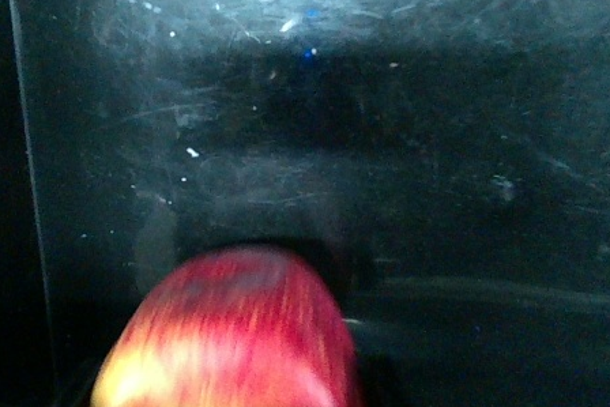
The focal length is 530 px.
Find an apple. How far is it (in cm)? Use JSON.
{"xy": [229, 383], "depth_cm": 11.6}
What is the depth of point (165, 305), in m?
0.13
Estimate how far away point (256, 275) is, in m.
0.14
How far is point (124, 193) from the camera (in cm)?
17.0
